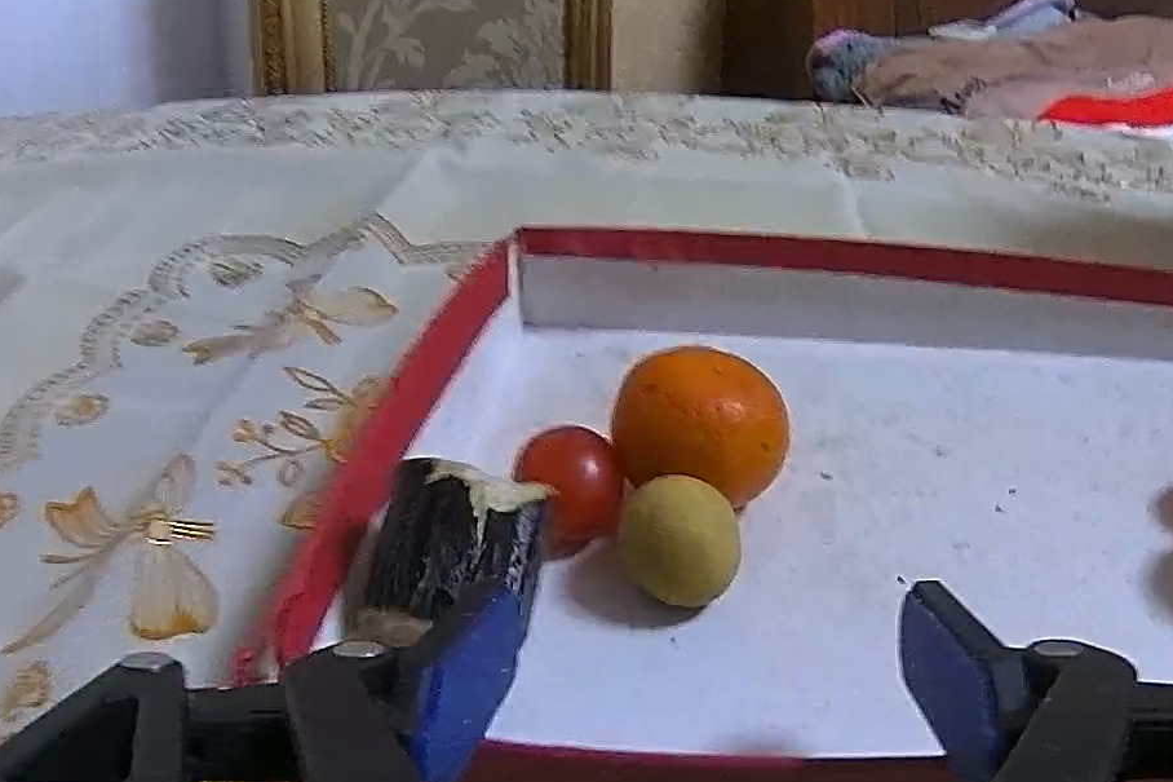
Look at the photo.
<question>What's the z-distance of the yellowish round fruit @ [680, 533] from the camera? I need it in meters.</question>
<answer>0.199</answer>
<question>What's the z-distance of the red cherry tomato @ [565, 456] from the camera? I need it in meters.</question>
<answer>0.220</answer>
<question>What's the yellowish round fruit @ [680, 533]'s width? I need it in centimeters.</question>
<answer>2.6</answer>
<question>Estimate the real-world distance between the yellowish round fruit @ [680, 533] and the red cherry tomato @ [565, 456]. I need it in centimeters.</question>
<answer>3.7</answer>
